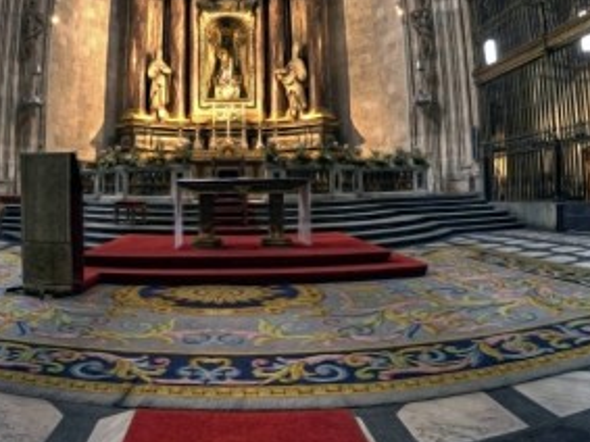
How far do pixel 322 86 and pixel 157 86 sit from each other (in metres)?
5.61

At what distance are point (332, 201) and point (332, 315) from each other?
709cm

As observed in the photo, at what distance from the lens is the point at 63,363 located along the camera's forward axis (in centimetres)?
277

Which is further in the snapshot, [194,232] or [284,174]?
[284,174]

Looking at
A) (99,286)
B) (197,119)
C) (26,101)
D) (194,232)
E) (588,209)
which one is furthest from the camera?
(197,119)

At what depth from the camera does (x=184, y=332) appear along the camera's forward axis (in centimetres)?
348

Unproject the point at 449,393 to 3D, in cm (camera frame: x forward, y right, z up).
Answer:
(266, 67, -75)

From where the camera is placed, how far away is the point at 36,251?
14.3 feet

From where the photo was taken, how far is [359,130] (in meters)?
17.3

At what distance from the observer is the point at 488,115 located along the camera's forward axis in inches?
564

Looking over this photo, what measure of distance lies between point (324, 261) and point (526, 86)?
9508 millimetres

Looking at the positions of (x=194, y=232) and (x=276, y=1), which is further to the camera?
(x=276, y=1)

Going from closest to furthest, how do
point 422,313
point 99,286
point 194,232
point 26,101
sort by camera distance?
1. point 422,313
2. point 99,286
3. point 194,232
4. point 26,101

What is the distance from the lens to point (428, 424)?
92.7 inches

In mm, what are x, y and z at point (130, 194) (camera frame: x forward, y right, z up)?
(11039, -3793, 632)

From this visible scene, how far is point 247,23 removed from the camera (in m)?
17.2

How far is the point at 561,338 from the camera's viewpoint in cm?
358

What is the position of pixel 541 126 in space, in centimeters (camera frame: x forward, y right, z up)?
(1252, 550, 234)

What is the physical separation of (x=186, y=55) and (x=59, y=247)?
14317 millimetres

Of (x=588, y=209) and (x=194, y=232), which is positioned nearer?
(x=194, y=232)

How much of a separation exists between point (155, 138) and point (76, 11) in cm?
500

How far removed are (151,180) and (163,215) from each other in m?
2.43

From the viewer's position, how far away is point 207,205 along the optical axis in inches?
265
